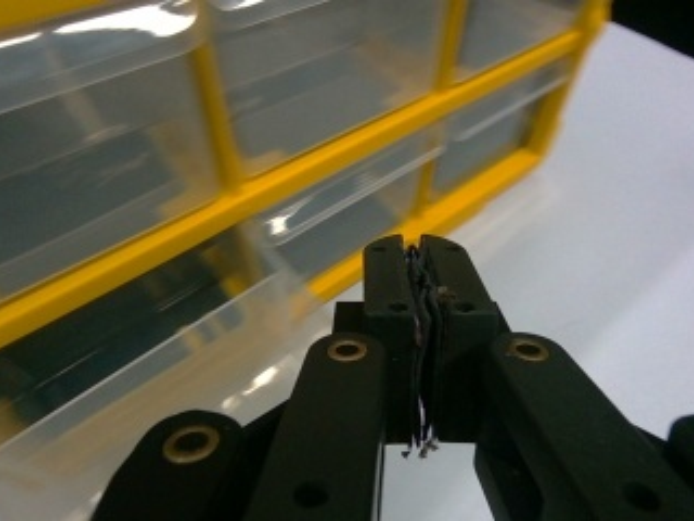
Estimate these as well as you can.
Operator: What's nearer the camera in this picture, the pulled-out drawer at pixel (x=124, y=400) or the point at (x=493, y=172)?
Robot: The pulled-out drawer at pixel (x=124, y=400).
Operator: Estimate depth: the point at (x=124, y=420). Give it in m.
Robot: About 0.199 meters.
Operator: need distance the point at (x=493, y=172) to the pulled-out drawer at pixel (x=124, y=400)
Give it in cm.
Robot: About 28.0 centimeters.
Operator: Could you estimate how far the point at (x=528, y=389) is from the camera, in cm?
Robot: About 6.5 centimeters.
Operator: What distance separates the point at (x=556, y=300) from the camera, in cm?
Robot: About 30.8 centimeters.
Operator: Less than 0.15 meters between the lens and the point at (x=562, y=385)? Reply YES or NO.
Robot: YES.
